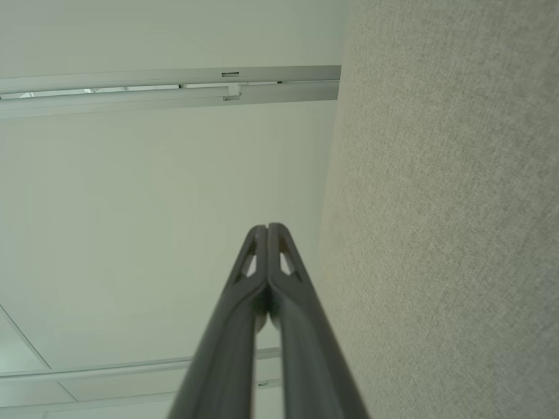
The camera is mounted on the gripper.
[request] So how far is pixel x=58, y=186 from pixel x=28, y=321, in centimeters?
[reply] 51.5 centimeters
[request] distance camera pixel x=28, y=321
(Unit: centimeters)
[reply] 92.8 centimeters
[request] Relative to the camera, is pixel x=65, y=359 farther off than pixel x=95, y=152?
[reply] yes
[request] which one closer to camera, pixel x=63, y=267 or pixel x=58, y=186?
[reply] pixel x=58, y=186
